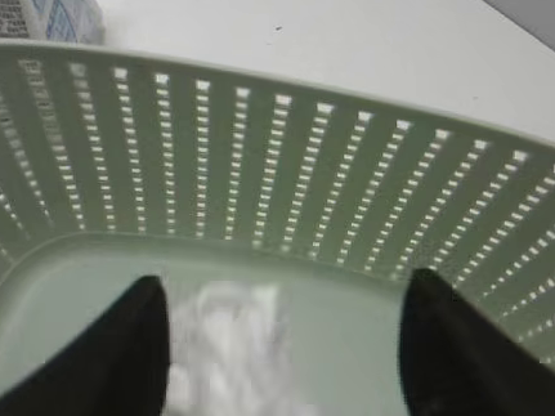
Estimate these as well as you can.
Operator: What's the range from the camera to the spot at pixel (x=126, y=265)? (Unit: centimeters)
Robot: Relative to the camera, the spot at pixel (x=126, y=265) sits at a depth of 25.8 centimeters.
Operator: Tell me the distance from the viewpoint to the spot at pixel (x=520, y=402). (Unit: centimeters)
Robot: In camera coordinates, the spot at pixel (x=520, y=402) has a depth of 7.6 centimeters.
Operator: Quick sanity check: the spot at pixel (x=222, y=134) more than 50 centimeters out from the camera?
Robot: No.
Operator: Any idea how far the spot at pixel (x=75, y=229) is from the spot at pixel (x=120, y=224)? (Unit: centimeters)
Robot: The distance from the spot at pixel (x=75, y=229) to the spot at pixel (x=120, y=224) is 1.8 centimeters.
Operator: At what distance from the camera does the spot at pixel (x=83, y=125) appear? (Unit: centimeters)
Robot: The depth of the spot at pixel (x=83, y=125) is 21.9 centimeters.
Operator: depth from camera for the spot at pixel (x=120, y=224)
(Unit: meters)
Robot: Seen from the camera, the spot at pixel (x=120, y=224) lies at a depth of 0.260 meters.
